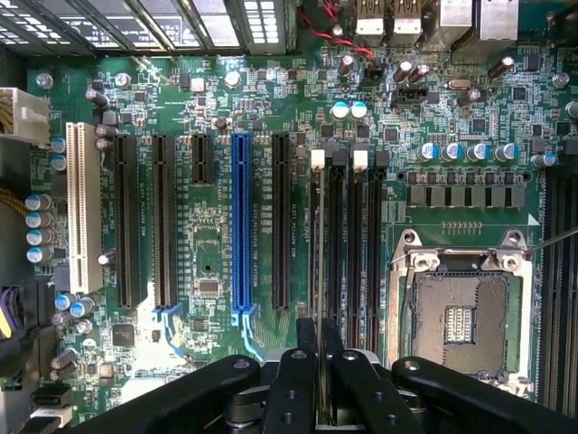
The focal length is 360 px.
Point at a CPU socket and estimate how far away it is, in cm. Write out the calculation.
Location: (461, 316)
Edge pixels: (387, 309), (530, 312)
Span in pixels = √((530 - 387)² + (312 - 309)²) = 143 px
True span ≈ 7.7 cm
Distance from the camera = focal length × true span / span in pixels = 360 × 7.7 / 143 = 19.4 cm
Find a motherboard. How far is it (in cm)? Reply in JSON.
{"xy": [208, 262], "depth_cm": 19.1}
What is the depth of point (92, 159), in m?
0.18
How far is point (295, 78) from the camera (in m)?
0.18
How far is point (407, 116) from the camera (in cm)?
18.5
